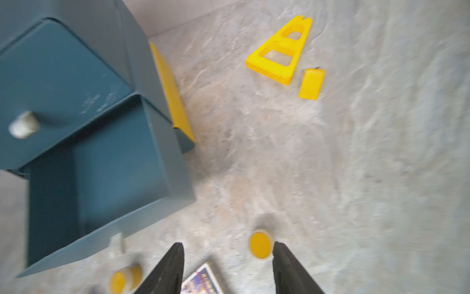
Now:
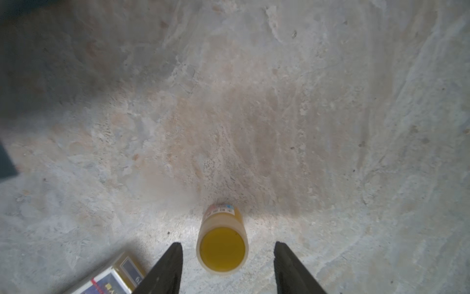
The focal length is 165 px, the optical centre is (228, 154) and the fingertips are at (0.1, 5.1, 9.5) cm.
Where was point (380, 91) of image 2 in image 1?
[336, 159]
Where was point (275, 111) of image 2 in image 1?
[281, 177]
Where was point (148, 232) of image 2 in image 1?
[222, 248]
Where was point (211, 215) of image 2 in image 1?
[253, 231]
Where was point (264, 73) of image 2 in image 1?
[273, 161]
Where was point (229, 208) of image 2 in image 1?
[263, 230]
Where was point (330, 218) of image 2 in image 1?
[330, 236]
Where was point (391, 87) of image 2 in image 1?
[342, 156]
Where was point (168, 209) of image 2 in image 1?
[232, 234]
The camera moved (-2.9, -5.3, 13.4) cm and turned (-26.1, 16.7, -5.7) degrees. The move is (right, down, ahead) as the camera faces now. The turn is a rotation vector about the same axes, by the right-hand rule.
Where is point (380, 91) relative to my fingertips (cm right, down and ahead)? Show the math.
Same point in image 1: (336, 159)
Lens distortion: small
With the camera's turn undone = (336, 159) rotated by (26.1, -16.7, 5.7) degrees = (284, 92)
Shift in x = 284 − 380 = -96 px
Pixels from centre = 284 − 228 = 56 px
Depth = (focal length × move right − pixels from centre × move ahead) ÷ shift = (165 × (-2.9) − 56 × 13.4) ÷ (-96) = (-478.5 − 750.4) ÷ (-96) = -1228.9 ÷ (-96) = 12.8 cm
Right of the camera ≈ 11.8 cm
Down from the camera ≈ -4.6 cm
Offset = (right, down, depth) − fingertips = (11.8, -4.6, 12.8) − (0.1, 5.1, 9.5) = (11.7, -9.7, 3.3) cm
Would closing now pinch that exact spot? no
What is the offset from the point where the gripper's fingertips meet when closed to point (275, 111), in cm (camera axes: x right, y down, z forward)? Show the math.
Same point in image 1: (281, 177)
Lens distortion: small
With the camera's turn undone = (281, 177) rotated by (26.1, -16.7, 5.7) degrees = (233, 103)
Shift in x = 233 − 275 = -42 px
Pixels from centre = 233 − 228 = 5 px
Depth = (focal length × move right − pixels from centre × move ahead) ÷ shift = (165 × (-2.9) − 5 × 13.4) ÷ (-42) = (-478.5 − 67) ÷ (-42) = -545.5 ÷ (-42) = 13.0 cm
Right of the camera ≈ 3.7 cm
Down from the camera ≈ -3.1 cm
Offset = (right, down, depth) − fingertips = (3.7, -3.1, 13.0) − (0.1, 5.1, 9.5) = (3.6, -8.2, 3.5) cm
Would closing now pinch that exact spot? no
